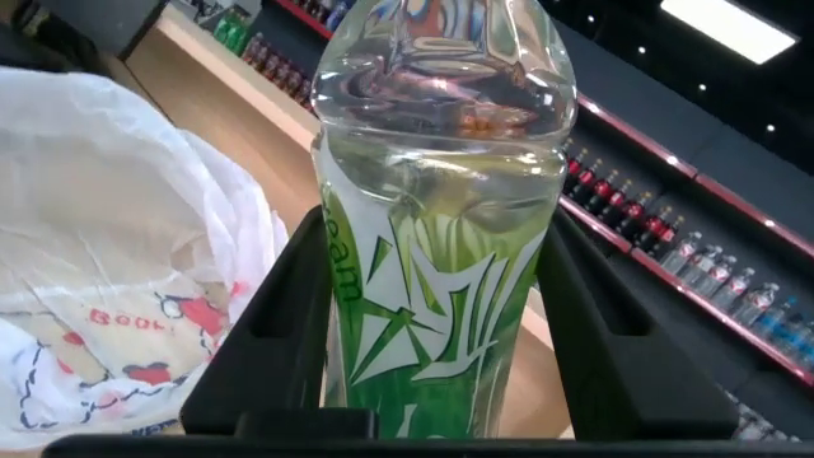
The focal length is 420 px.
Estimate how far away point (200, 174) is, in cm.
40.6
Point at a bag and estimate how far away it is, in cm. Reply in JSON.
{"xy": [143, 233], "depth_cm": 43.3}
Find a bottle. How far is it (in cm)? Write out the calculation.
Location: (710, 281)
Endpoints: (698, 292), (735, 259)
Apparent size = √((735 - 698)² + (292 - 259)²) = 50 px
Real size ≈ 20.9 cm
Depth = focal length × real size / apparent size = 420 × 20.9 / 50 = 175.6 cm
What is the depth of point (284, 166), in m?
0.63
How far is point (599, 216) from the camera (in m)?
1.88
